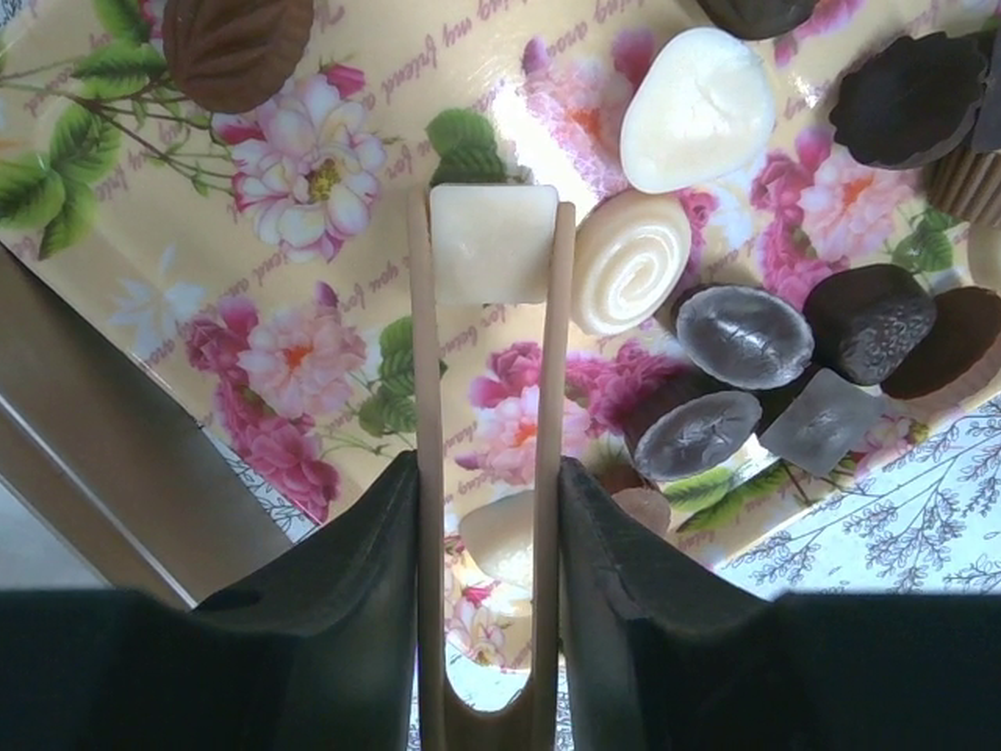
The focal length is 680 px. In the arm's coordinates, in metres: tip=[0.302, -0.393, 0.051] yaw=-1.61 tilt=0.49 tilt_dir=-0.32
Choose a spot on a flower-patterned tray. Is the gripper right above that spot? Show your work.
Flower-patterned tray: at (208, 227)
Going straight down, the gripper lands at: (475, 395)
Gap right in the image ≈ -0.063 m
Gap up in the image ≈ 0.048 m
Image right, in the arm's axes = (cos(yaw), sin(yaw)) = (cos(-1.61), sin(-1.61)) = (-0.039, -0.999)
Image up, in the arm's axes = (-sin(yaw), cos(yaw)) = (0.999, -0.039)
Move = gap right × image right + gap up × image up = -0.063 × (-0.039, -0.999) + 0.048 × (0.999, -0.039) = (0.050, 0.061) m
New position = tip + move = (0.302, -0.393) + (0.050, 0.061) = (0.352, -0.332) m
Length of the move = √(0.050² + 0.061²) = 0.079 m
Lined up (within 0.02 m)? 0.079 ≥ 0.02, so no
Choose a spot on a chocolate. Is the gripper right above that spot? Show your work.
Chocolate: at (871, 312)
Going straight down, the gripper lands at: (475, 395)
Gap right in the image ≈ 0.101 m
Gap up in the image ≈ 0.025 m
Image right, in the arm's axes = (cos(yaw), sin(yaw)) = (cos(-1.61), sin(-1.61)) = (-0.039, -0.999)
Image up, in the arm's axes = (-sin(yaw), cos(yaw)) = (0.999, -0.039)
Move = gap right × image right + gap up × image up = 0.101 × (-0.039, -0.999) + 0.025 × (0.999, -0.039) = (0.021, -0.102) m
New position = tip + move = (0.302, -0.393) + (0.021, -0.102) = (0.323, -0.495) m
Length of the move = √(0.021² + (-0.102)²) = 0.104 m
Lined up (within 0.02 m)? 0.104 ≥ 0.02, so no
